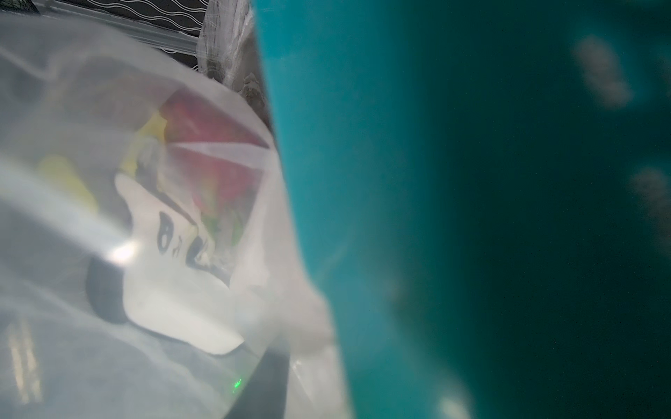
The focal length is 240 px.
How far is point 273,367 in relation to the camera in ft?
0.235

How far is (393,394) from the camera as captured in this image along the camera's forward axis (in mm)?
61

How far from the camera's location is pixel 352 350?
154 mm

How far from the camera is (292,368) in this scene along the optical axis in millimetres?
175

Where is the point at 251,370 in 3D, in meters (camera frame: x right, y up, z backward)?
(-0.067, -0.137, -0.208)

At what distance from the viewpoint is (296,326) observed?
0.172 m

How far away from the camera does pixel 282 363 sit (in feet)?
0.251

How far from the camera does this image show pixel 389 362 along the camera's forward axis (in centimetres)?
13.3

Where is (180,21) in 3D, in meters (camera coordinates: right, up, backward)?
(-0.347, 0.408, -0.555)

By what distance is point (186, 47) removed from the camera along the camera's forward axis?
563mm

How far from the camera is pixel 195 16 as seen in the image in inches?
21.21

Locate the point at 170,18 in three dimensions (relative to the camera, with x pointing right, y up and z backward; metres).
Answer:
(-0.362, 0.405, -0.543)
